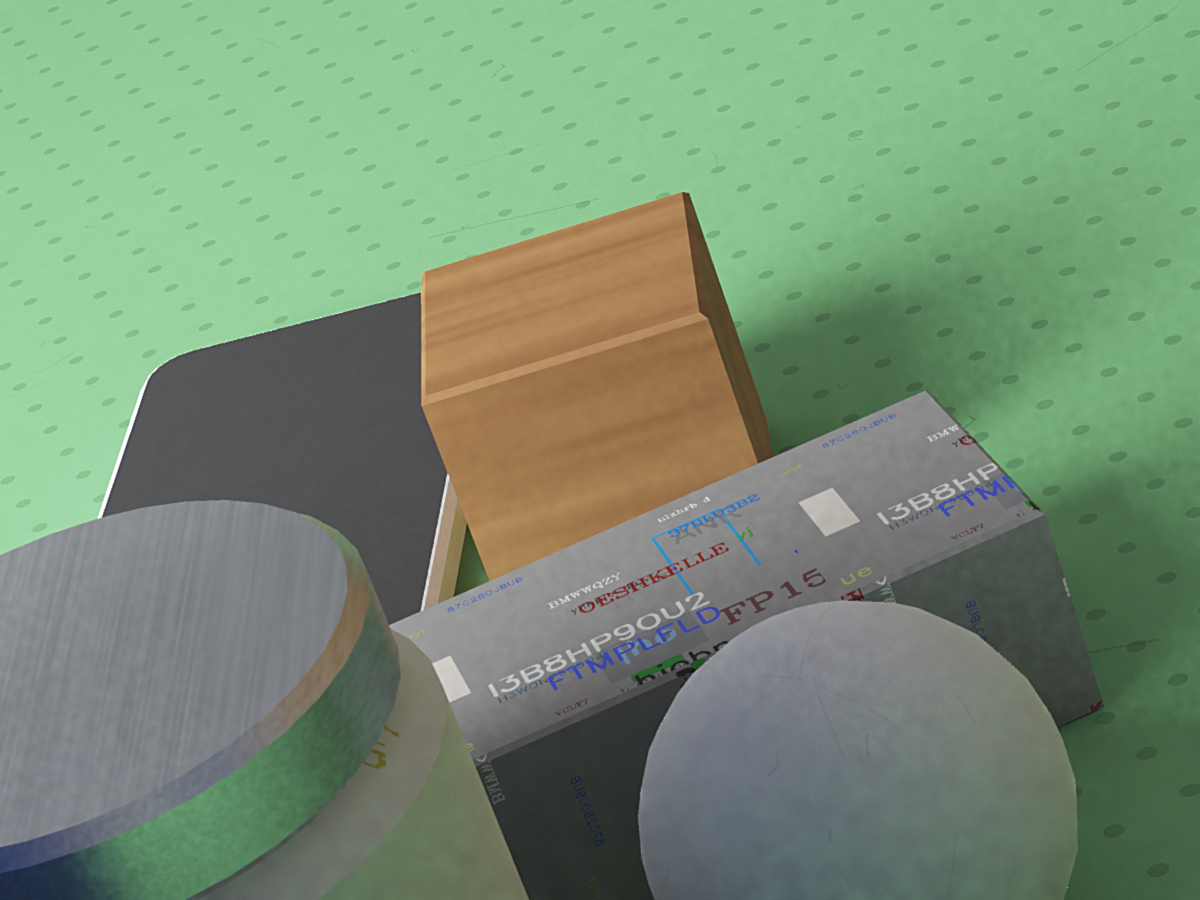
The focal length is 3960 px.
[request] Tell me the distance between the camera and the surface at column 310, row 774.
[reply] 44.3 centimeters
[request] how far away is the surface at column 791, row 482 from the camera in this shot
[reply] 58.0 centimeters
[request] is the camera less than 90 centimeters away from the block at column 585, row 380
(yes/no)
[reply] yes
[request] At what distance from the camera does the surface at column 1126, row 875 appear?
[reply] 53.3 centimeters
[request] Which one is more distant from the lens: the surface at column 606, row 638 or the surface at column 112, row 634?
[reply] the surface at column 606, row 638
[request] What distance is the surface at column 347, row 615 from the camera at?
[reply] 45.4 centimeters
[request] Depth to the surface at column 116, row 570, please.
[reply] 48.0 centimeters
